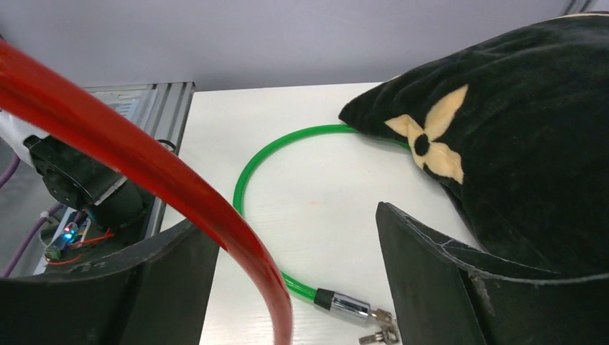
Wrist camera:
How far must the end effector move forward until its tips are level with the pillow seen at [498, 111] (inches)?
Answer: 7.4
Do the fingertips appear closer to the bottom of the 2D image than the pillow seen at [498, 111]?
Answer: yes
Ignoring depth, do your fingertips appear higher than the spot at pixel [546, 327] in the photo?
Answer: yes
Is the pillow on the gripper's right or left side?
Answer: right
